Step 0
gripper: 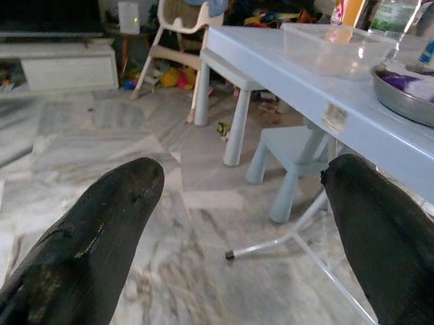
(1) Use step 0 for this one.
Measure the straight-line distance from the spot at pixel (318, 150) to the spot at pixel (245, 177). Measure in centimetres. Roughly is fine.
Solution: 43
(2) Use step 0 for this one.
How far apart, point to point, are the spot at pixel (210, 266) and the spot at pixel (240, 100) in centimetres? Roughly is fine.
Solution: 69
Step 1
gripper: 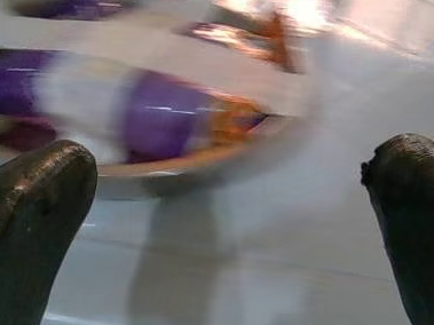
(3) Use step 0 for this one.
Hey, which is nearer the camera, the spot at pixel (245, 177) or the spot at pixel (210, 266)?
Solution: spot at pixel (210, 266)
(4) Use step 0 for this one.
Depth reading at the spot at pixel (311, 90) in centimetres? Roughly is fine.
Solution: 36
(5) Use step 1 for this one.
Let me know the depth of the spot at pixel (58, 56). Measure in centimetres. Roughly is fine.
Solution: 18
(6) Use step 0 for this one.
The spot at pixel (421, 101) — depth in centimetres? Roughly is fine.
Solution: 29
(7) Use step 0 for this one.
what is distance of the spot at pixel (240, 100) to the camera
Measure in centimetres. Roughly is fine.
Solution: 121
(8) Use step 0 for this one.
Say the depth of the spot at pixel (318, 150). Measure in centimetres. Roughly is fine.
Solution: 97
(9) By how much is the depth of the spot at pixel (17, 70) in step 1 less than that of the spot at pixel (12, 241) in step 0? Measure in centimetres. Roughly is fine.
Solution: 76
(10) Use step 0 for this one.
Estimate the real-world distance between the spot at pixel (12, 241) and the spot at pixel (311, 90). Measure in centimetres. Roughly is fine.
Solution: 107
